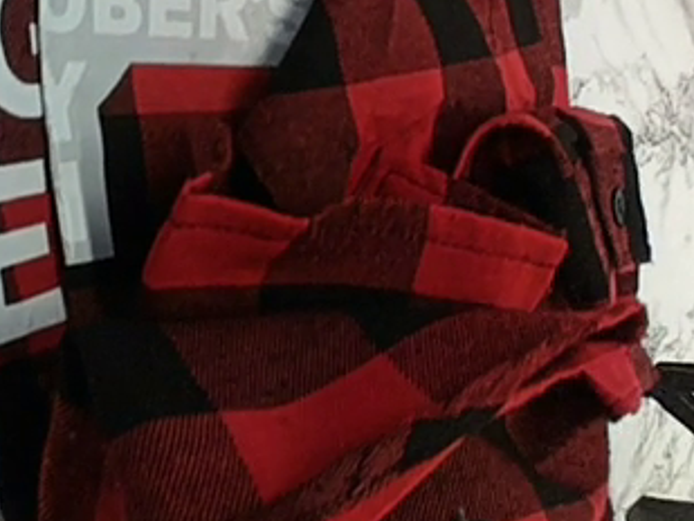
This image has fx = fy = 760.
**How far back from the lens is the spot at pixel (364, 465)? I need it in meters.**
It's roughly 0.125 meters from the lens.

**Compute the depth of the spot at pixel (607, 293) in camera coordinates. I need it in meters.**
0.213 meters.

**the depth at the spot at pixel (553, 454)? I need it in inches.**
6.8 inches or so.

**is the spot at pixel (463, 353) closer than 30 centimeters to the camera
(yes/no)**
yes

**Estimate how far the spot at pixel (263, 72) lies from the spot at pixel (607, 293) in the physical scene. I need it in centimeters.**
~11.6 centimeters

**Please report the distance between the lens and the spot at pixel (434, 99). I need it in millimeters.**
The spot at pixel (434, 99) sits about 205 millimeters away.

